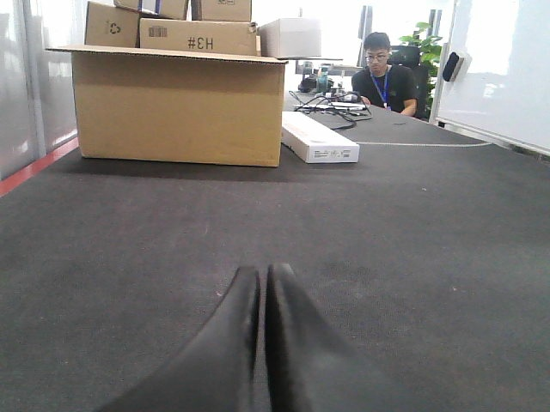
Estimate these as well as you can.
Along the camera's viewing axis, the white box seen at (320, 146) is 104.8 cm out.
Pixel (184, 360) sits 7.2 cm from the camera.
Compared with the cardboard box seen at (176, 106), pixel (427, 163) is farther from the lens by 19.3 cm.
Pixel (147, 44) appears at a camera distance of 96.3 cm.
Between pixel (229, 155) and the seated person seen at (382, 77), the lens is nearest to pixel (229, 155).
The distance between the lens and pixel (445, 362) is 38.2 cm.
